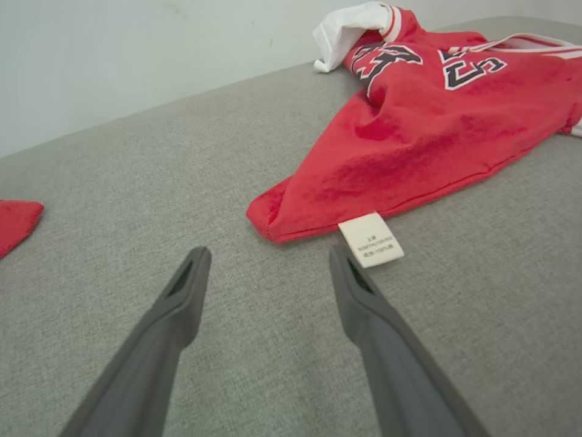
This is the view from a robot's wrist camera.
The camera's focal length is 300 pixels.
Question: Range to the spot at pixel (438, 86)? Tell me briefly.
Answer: The spot at pixel (438, 86) is at a depth of 9.9 in.

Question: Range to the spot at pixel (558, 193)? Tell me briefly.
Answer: The spot at pixel (558, 193) is at a depth of 8.2 in.

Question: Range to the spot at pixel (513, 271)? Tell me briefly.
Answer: The spot at pixel (513, 271) is at a depth of 6.8 in.

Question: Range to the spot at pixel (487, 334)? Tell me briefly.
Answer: The spot at pixel (487, 334) is at a depth of 5.9 in.

